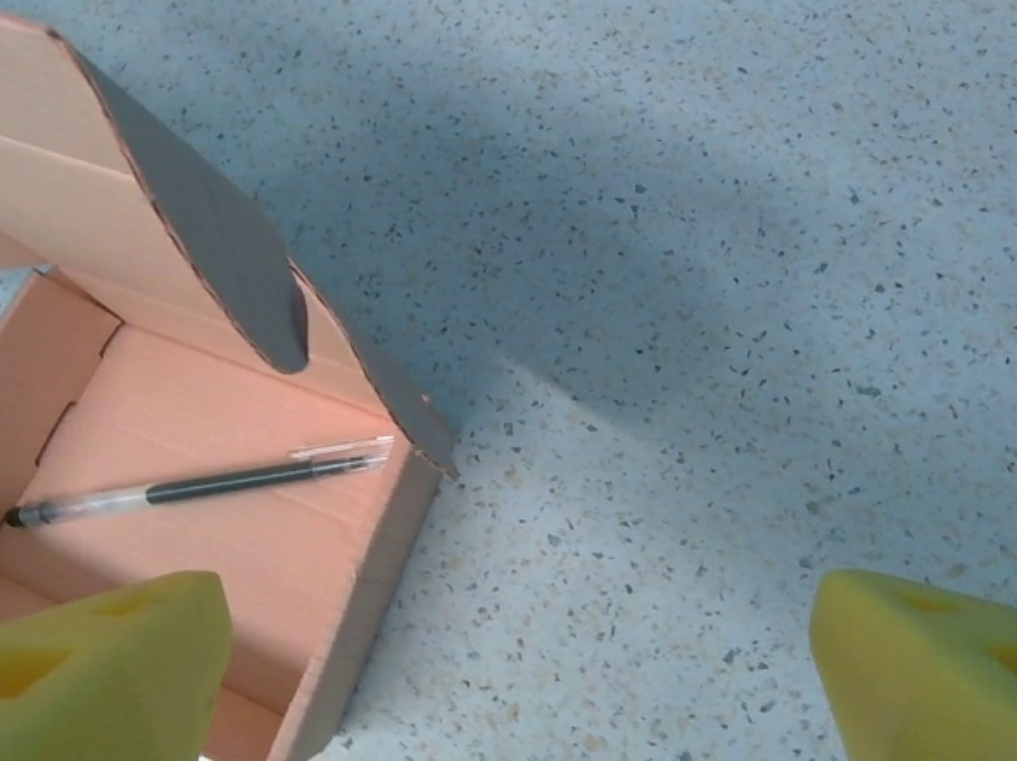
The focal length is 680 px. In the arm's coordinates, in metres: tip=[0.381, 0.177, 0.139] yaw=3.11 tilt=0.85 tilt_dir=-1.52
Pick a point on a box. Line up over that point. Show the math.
Box: pixel (170, 351)
Where the gripper would land: (557, 617)
Offset right in the picture ≈ -0.145 m
Offset up in the picture ≈ 0.096 m
Picture right, in the arm's axes = (cos(yaw), sin(yaw)) = (cos(3.11), sin(3.11)) = (-1.000, 0.032)
Picture up, in the arm's axes = (-sin(yaw), cos(yaw)) = (-0.032, -1.000)
Move = offset right · picture right + offset up · picture up = -0.145 · (-1.000, 0.032) + 0.096 · (-0.032, -1.000) = (0.142, -0.101) m
Target = tip + move = (0.381, 0.177) + (0.142, -0.101) = (0.523, 0.076) m
Length of the move = √(0.142² + (-0.101)²) = 0.174 m
Lined up before the move (within 0.02 m)? 0.174 ≥ 0.02, so no
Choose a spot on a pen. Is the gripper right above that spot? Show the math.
Pen: pixel (47, 511)
Where the gripper would land: (557, 617)
Offset right in the picture ≈ -0.179 m
Offset up in the picture ≈ 0.036 m
Picture right, in the arm's axes = (cos(yaw), sin(yaw)) = (cos(3.11), sin(3.11)) = (-1.000, 0.032)
Picture up, in the arm's axes = (-sin(yaw), cos(yaw)) = (-0.032, -1.000)
Move = offset right · picture right + offset up · picture up = -0.179 · (-1.000, 0.032) + 0.036 · (-0.032, -1.000) = (0.178, -0.042) m
Target = tip + move = (0.381, 0.177) + (0.178, -0.042) = (0.559, 0.135) m
Length of the move = √(0.178² + (-0.042)²) = 0.183 m
Lined up (within 0.02 m)? 0.183 ≥ 0.02, so no
